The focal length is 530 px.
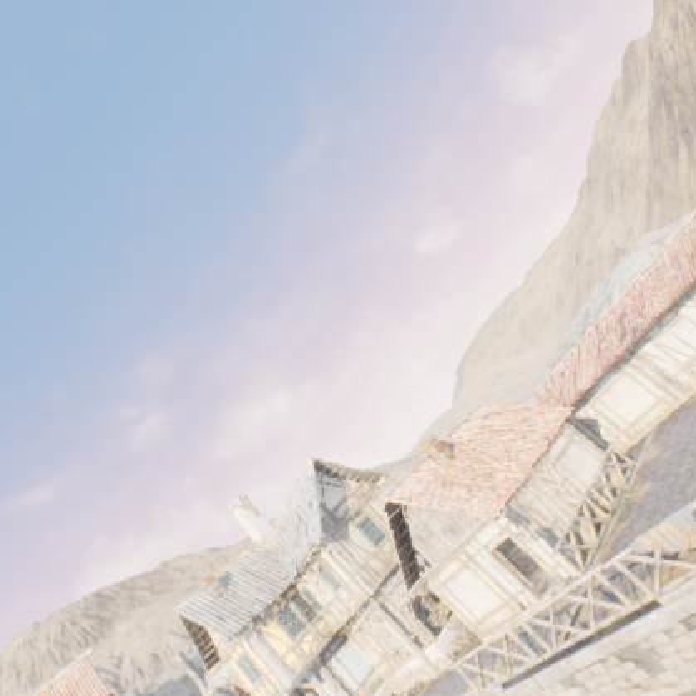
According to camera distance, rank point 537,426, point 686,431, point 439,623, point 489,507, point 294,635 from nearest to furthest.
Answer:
point 489,507, point 686,431, point 537,426, point 439,623, point 294,635

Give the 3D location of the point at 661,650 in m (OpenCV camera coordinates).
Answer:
(6.52, 6.26, 10.88)

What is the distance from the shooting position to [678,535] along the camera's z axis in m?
9.89

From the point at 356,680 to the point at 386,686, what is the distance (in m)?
1.42

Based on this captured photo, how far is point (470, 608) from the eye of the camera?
19240mm

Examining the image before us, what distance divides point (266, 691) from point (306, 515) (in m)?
8.25

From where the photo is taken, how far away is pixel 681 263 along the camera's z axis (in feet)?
65.1

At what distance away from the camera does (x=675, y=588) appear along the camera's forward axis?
10.2 metres

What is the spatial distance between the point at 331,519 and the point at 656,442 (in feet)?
44.8

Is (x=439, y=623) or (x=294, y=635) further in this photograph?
(x=294, y=635)

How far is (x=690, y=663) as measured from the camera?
10586 millimetres

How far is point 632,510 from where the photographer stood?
53.9 ft

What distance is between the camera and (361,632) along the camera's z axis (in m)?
24.5

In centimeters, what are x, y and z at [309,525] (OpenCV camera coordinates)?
(-164, 787, 2356)

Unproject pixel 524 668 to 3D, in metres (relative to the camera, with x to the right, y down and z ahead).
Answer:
(4.59, 8.31, 13.70)

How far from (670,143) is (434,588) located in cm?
6717

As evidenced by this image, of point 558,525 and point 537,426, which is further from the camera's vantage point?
point 537,426

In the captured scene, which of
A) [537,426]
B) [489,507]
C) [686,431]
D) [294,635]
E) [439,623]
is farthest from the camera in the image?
[294,635]

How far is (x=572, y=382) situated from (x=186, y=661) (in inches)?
2328

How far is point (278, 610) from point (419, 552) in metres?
8.94

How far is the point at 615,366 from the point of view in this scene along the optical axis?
22055 millimetres

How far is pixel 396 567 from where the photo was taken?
23278mm

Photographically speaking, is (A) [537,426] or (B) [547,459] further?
(A) [537,426]
